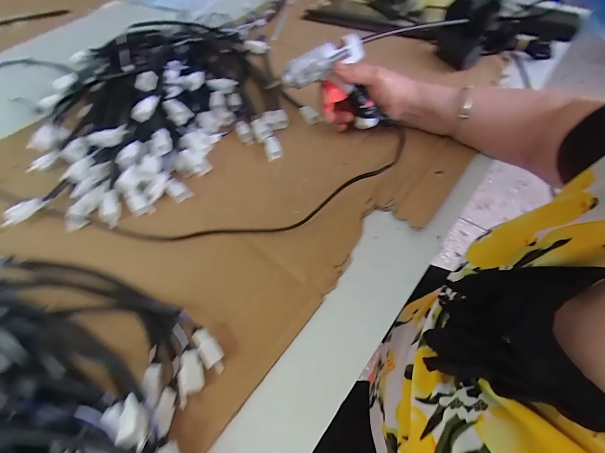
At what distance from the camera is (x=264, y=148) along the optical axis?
0.382m

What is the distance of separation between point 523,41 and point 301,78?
1.472 ft

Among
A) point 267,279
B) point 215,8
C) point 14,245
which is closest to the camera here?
point 267,279

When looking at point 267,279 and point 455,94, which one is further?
point 455,94

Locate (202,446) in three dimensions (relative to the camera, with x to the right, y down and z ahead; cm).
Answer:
(-7.7, 17.0, 22.1)

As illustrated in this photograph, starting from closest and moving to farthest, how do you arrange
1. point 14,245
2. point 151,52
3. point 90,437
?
1. point 90,437
2. point 14,245
3. point 151,52

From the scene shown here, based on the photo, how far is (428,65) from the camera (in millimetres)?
475

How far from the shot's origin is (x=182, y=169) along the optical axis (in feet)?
1.171

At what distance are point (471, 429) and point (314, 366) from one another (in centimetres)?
12.3

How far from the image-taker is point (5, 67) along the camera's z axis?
53.5cm

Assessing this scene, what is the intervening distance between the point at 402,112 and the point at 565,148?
173 mm

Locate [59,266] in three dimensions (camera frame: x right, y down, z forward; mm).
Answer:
(-255, 42, 301)

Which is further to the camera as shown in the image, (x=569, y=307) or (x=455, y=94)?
(x=455, y=94)

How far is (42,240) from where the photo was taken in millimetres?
321

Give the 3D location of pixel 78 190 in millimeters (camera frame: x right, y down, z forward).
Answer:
(-273, -44, 350)

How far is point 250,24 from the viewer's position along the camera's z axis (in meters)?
0.550

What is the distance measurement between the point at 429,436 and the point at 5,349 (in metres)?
0.350

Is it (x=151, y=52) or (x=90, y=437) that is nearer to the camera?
(x=90, y=437)

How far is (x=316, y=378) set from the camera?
244 millimetres

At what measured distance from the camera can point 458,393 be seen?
0.182 meters

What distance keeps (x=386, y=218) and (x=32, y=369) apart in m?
0.360

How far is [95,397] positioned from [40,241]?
199 millimetres

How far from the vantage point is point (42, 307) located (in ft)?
0.911
